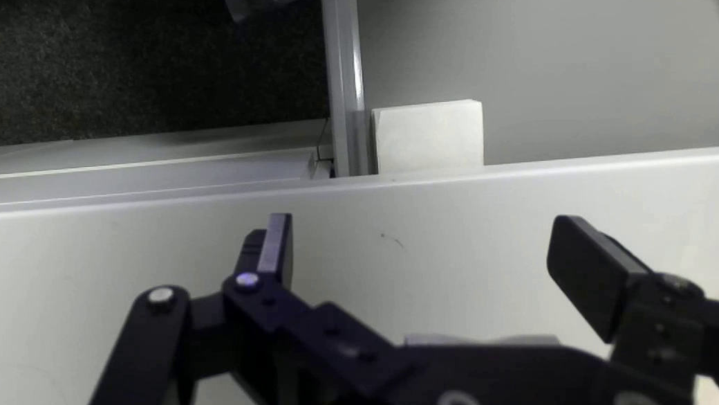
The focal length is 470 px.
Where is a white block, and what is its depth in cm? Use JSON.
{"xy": [431, 138], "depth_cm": 48.1}
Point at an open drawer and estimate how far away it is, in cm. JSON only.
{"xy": [569, 77], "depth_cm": 48.7}
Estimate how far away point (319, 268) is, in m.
0.354
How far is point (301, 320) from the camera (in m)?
0.095
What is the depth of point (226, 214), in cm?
34.9
